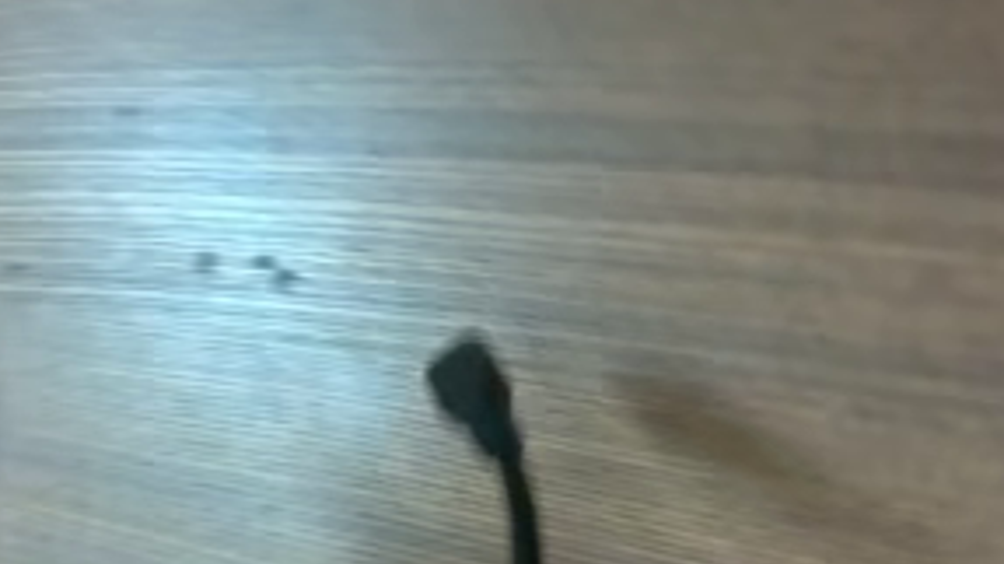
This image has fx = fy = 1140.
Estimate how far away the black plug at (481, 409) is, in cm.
29.0
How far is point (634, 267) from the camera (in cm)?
27.2
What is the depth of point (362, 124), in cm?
31.0
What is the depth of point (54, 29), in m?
0.36
